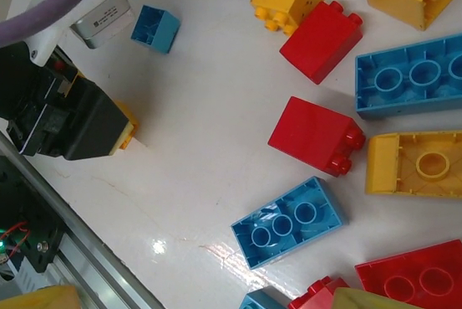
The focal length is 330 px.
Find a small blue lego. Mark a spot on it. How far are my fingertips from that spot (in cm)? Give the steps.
Where the fingertips would meet: at (205, 302), depth ≈ 9.4 cm
Small blue lego: at (156, 28), depth ≈ 29.2 cm
Forward = object depth - fingertip depth = 29.2 - 9.4 = 19.8 cm
Right of the fingertips ≈ -4.1 cm
Down from the fingertips ≈ -17.4 cm
Total distance = sqrt(forward^2 + right^2 + down^2) = sqrt(19.8^2 + (-4.1)^2 + (-17.4)^2) = 26.7 cm
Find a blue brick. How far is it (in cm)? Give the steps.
Position in the image: (307, 212)
Edges: (240, 245), (333, 198)
Size in the image = sqrt((333 - 240)^2 + (245 - 198)^2) = 104 px
Real size ≈ 6.5 cm
Distance from the camera = focal length * real size / size in the image = 330 * 6.5 / 104 = 20.6 cm
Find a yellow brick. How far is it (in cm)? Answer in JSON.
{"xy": [416, 4], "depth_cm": 16.3}
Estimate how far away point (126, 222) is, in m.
0.313
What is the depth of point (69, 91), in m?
0.235
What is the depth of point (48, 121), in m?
0.222
